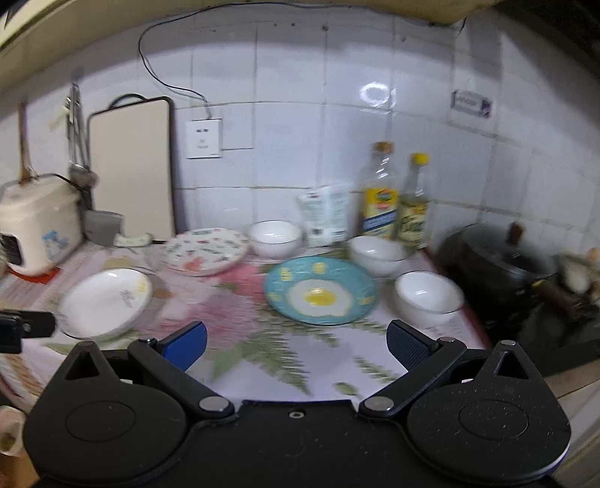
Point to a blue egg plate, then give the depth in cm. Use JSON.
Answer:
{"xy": [321, 290], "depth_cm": 51.9}

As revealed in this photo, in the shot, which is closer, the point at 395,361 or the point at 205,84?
the point at 395,361

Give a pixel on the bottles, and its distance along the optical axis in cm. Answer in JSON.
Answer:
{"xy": [380, 210], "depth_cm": 59.7}

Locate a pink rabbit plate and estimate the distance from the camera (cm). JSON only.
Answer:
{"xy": [204, 250], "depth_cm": 62.6}

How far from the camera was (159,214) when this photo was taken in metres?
0.633

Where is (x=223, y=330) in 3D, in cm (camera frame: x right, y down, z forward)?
(-11.5, 11.1, 42.4)

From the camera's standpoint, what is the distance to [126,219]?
639 mm

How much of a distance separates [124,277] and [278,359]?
0.359 m

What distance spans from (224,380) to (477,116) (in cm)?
77.0

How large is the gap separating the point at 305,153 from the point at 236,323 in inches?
15.71

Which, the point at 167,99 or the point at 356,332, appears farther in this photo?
the point at 167,99

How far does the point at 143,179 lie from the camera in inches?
23.60

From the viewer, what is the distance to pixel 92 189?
608mm

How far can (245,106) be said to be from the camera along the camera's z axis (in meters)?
0.550

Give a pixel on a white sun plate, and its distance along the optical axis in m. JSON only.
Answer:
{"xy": [107, 302], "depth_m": 0.455}

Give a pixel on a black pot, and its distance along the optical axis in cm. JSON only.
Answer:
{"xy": [499, 263], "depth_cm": 43.9}

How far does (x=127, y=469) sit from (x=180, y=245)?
25.30 inches

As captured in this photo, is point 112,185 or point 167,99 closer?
point 167,99

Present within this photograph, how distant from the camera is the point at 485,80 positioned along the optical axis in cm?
46.1

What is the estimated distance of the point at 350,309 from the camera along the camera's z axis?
473 mm

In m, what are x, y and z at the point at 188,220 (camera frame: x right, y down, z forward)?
(-0.286, -0.106, 0.700)

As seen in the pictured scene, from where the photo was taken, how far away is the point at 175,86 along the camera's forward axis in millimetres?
518
